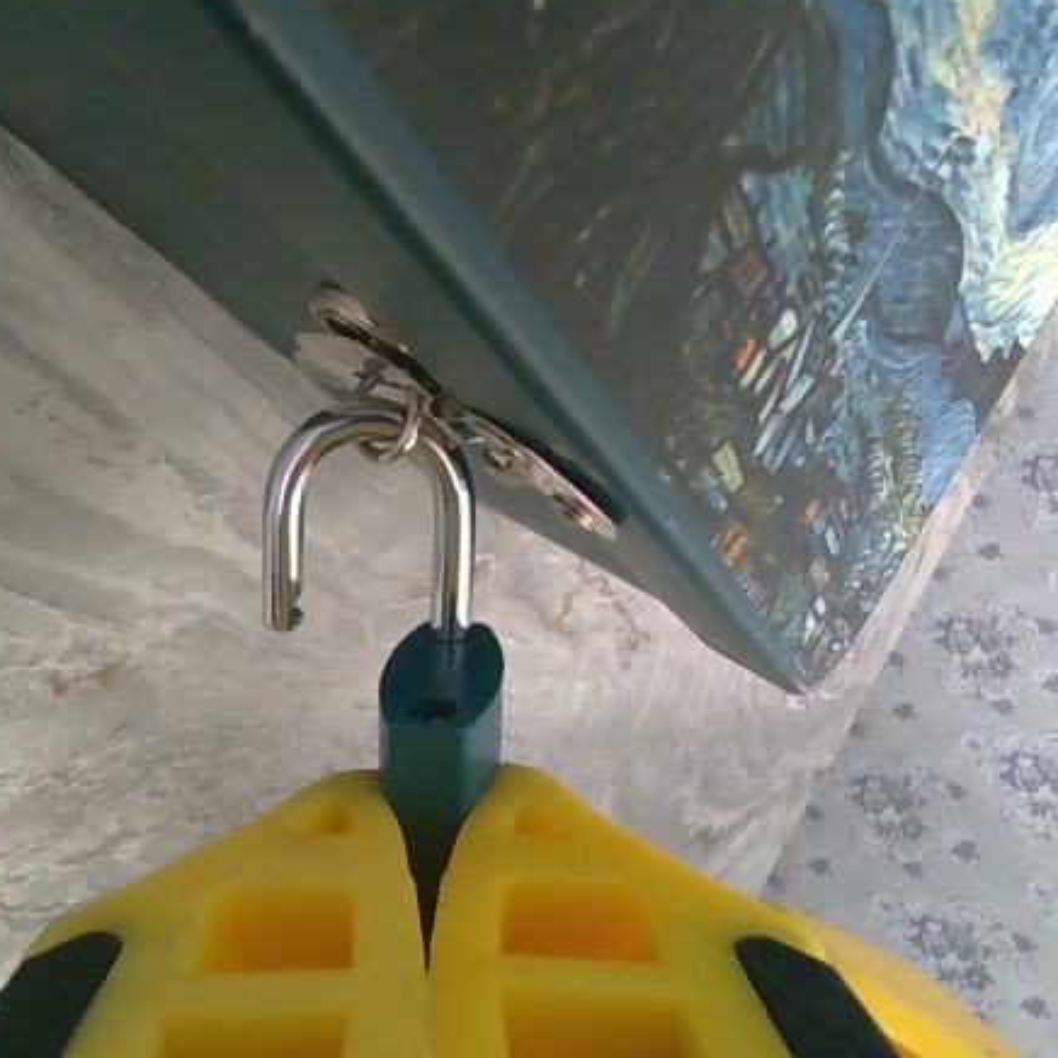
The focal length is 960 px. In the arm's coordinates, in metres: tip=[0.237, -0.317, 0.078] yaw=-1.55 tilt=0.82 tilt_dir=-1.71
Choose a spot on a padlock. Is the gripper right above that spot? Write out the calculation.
Padlock: at (440, 719)
Spot straight below the gripper: (85, 562)
Offset right in the picture ≈ -0.002 m
Offset up in the picture ≈ 0.020 m (as if seen from straight overhead; perspective puts the point's pixel below the landing spot)
Picture right, in the arm's axes = (cos(yaw), sin(yaw)) = (cos(-1.55), sin(-1.55)) = (0.021, -1.000)
Picture up, in the arm's axes = (-sin(yaw), cos(yaw)) = (1.000, 0.021)
Move = offset right * picture right + offset up * picture up = -0.002 * (0.021, -1.000) + 0.020 * (1.000, 0.021) = (0.020, 0.002) m
New position = tip + move = (0.237, -0.317) + (0.020, 0.002) = (0.257, -0.315) m
Distance to move = sqrt(0.020^2 + 0.002^2) = 0.02010 m
Lined up (within 0.02 m)? 0.02010 >= 0.02, so no
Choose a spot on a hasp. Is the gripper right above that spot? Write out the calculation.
Hasp: at (525, 459)
Spot straight below the gripper: (85, 562)
Offset right in the picture ≈ 0.014 m
Offset up in the picture ≈ 0.037 m
Picture right, in the arm's axes = (cos(yaw), sin(yaw)) = (cos(-1.55), sin(-1.55)) = (0.021, -1.000)
Picture up, in the arm's axes = (-sin(yaw), cos(yaw)) = (1.000, 0.021)
Move = offset right * picture right + offset up * picture up = 0.014 * (0.021, -1.000) + 0.037 * (1.000, 0.021) = (0.037, -0.013) m
New position = tip + move = (0.237, -0.317) + (0.037, -0.013) = (0.274, -0.330) m
Distance to move = sqrt(0.037^2 + (-0.013)^2) = 0.039 m
Lined up (within 0.02 m)? 0.039 >= 0.02, so no
